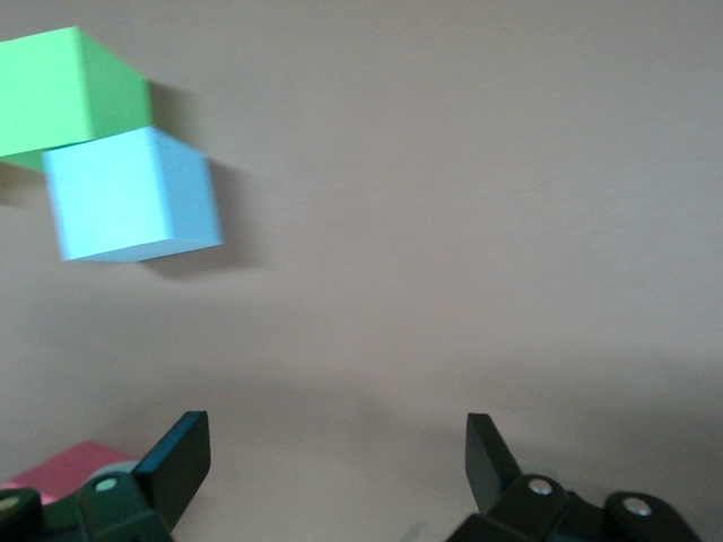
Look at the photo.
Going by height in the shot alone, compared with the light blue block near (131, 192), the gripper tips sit lower.
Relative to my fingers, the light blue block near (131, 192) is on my left.
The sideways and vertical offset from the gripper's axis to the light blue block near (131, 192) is 11 cm left and 10 cm up.
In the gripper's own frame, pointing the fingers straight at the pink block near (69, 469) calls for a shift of 17 cm left and 6 cm down.
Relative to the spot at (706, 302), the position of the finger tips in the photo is lower.
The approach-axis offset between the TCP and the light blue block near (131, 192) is 7 cm.
